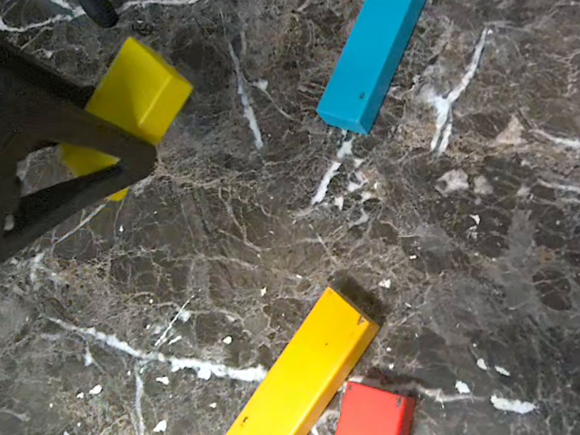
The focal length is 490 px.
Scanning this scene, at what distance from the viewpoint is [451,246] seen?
22.9 centimetres

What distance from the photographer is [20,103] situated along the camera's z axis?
171mm

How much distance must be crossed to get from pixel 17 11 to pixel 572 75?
0.476m

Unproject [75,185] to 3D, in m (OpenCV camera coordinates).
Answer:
(-0.081, -0.011, 0.218)

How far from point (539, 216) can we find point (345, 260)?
0.099 meters

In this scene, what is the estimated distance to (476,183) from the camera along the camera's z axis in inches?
9.11

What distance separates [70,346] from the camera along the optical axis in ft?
1.116

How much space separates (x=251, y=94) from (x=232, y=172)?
49 millimetres

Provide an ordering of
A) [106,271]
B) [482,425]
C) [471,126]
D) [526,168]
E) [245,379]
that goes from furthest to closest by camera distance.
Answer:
[106,271] > [245,379] > [471,126] > [526,168] > [482,425]

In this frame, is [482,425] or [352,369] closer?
[482,425]

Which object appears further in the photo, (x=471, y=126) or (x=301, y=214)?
(x=301, y=214)

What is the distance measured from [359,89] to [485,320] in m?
0.132

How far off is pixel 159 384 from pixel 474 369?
6.98 inches

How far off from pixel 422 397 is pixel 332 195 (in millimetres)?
111

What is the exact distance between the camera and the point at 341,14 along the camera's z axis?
31.0 centimetres

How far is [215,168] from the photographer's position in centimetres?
32.3

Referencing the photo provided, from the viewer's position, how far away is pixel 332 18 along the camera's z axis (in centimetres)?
31.2

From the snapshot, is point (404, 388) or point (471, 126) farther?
point (471, 126)

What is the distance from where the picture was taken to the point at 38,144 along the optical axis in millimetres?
186

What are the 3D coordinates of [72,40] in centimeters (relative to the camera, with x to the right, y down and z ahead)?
(-16.6, -13.1, 44.6)

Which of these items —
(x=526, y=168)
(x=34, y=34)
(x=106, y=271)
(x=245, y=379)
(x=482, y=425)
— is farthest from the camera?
(x=34, y=34)

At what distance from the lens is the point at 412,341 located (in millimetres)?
226

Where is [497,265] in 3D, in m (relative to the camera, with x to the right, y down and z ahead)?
(0.097, 0.021, 0.215)
